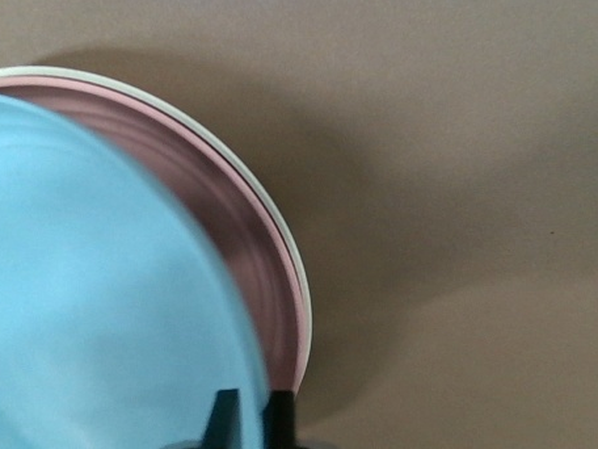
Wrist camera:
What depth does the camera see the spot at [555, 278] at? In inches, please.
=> 7.9
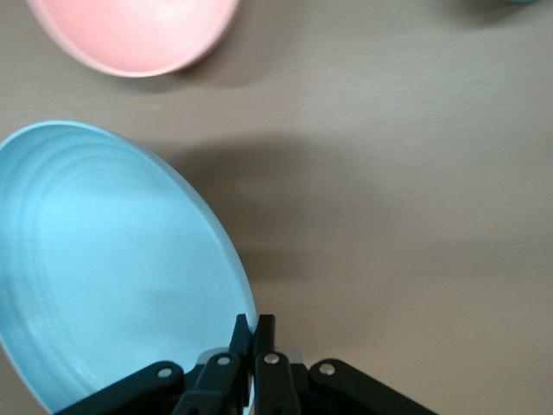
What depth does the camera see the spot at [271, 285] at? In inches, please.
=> 11.5
